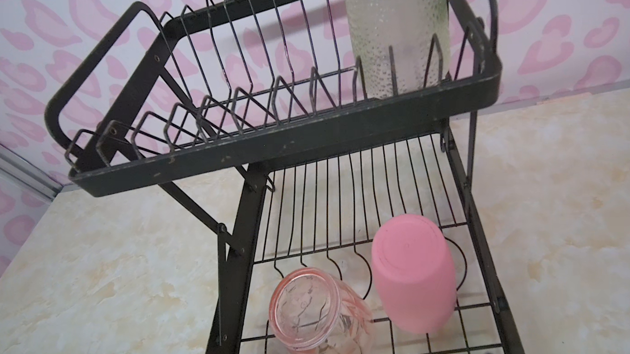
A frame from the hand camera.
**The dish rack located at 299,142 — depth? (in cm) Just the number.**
17.3

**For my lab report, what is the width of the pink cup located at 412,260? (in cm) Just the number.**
6.4

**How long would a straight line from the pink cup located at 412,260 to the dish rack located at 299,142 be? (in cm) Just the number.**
12.2

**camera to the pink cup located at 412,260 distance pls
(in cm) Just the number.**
23.6

